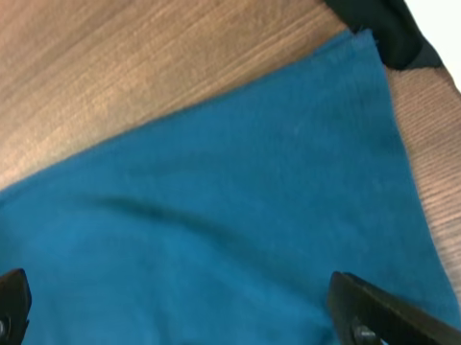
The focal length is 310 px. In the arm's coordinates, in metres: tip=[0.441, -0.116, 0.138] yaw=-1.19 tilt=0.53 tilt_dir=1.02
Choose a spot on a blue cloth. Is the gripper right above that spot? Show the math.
Blue cloth: pixel (181, 235)
Spot straight below the gripper: (251, 217)
Gap right in the image ≈ -0.057 m
Gap up in the image ≈ -0.018 m
Image right, in the arm's axes = (cos(yaw), sin(yaw)) = (cos(-1.19), sin(-1.19)) = (0.372, -0.928)
Image up, in the arm's axes = (-sin(yaw), cos(yaw)) = (0.928, 0.372)
Move = gap right × image right + gap up × image up = -0.057 × (0.372, -0.928) + (-0.018) × (0.928, 0.372) = (-0.038, 0.046) m
Target = tip + move = (0.441, -0.116) + (-0.038, 0.046) = (0.403, -0.070) m
Distance to move = √((-0.038)² + 0.046²) = 0.060 m
Lined up (within 0.02 m)? 0.060 ≥ 0.02, so no
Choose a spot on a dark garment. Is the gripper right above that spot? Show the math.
Dark garment: pixel (383, 15)
Spot straight below the gripper: (251, 217)
Gap right in the image ≈ 0.083 m
Gap up in the image ≈ 0.133 m
Image right, in the arm's axes = (cos(yaw), sin(yaw)) = (cos(-1.19), sin(-1.19)) = (0.372, -0.928)
Image up, in the arm's axes = (-sin(yaw), cos(yaw)) = (0.928, 0.372)
Move = gap right × image right + gap up × image up = 0.083 × (0.372, -0.928) + 0.133 × (0.928, 0.372) = (0.154, -0.028) m
Target = tip + move = (0.441, -0.116) + (0.154, -0.028) = (0.595, -0.144) m
Distance to move = √(0.154² + (-0.028)²) = 0.157 m
Lined up (within 0.02 m)? 0.157 ≥ 0.02, so no
